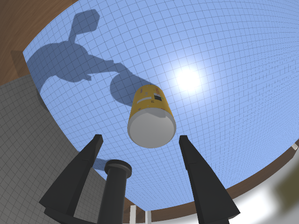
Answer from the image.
Estimate depth: the can at pixel <151, 118>.
1: 8.0 centimetres
2: 15.2 centimetres
3: 2.2 centimetres
4: 4.2 centimetres
2
Find the depth of the spot at <250, 154>.
1: 26.9 centimetres
2: 56.4 centimetres
3: 38.9 centimetres
3
please estimate depth for the spot at <167, 171>
1: 38.9 centimetres
2: 21.1 centimetres
3: 11.5 centimetres
1
how about the spot at <158, 61>, is it farther than 9.6 centimetres from the camera
1: Yes
2: No
1
What's the depth to the spot at <258, 147>?
1: 25.6 centimetres
2: 37.5 centimetres
2
What's the range from the camera to the spot at <77, 5>?
1: 8.2 centimetres
2: 16.6 centimetres
2
